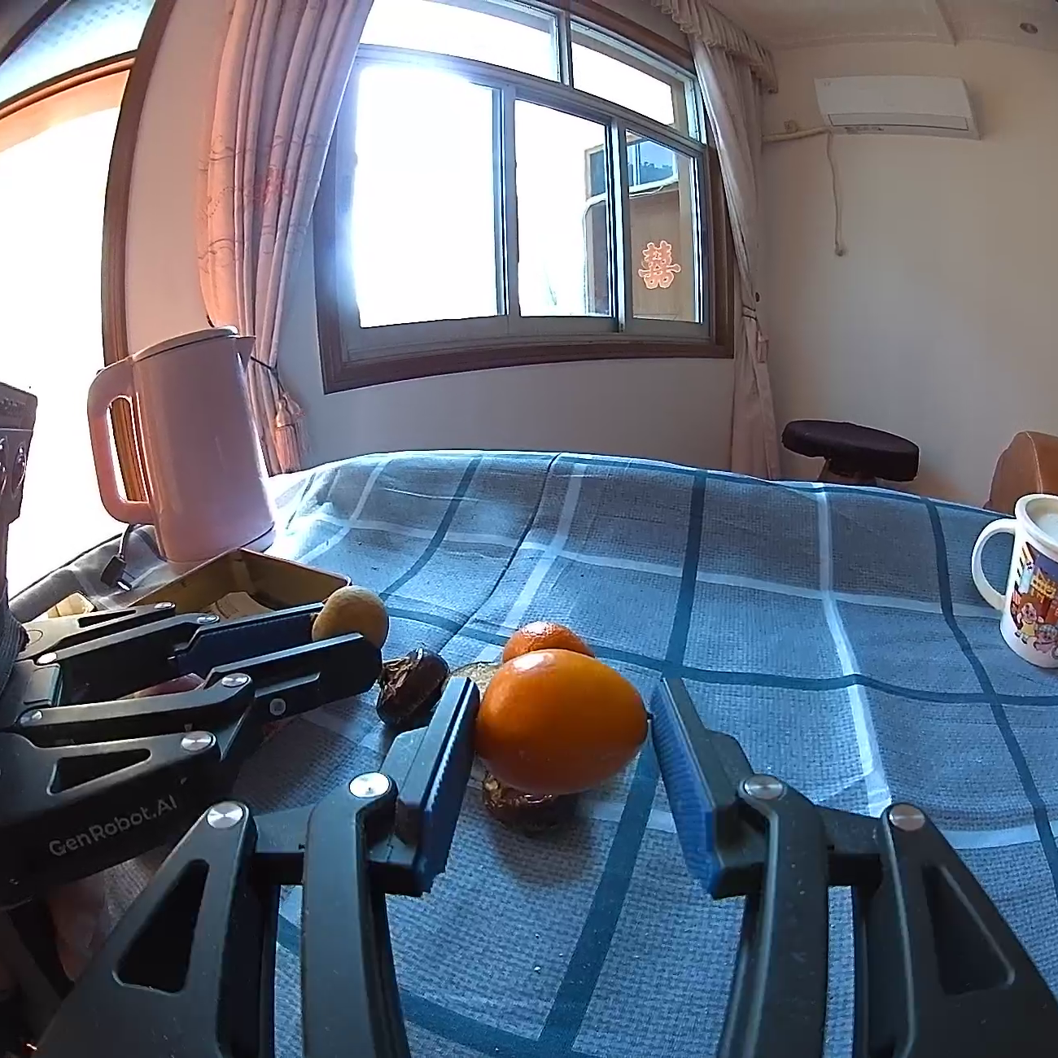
Operator: which of the pink kettle and the small orange @ (562, 721) does the camera see from farther away
Robot: The pink kettle.
Operator: Quick one: is the small orange @ (562, 721) under 1.7 cm wide? Answer yes or no.
Robot: No.
